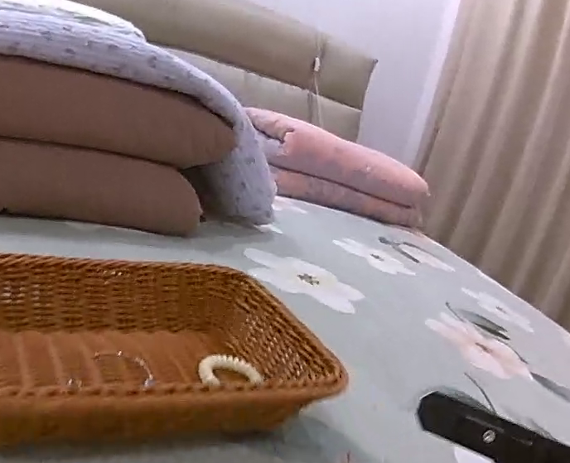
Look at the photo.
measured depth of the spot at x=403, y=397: 51.1 cm
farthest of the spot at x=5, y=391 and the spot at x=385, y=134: The spot at x=385, y=134
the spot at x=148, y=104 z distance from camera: 72.2 cm
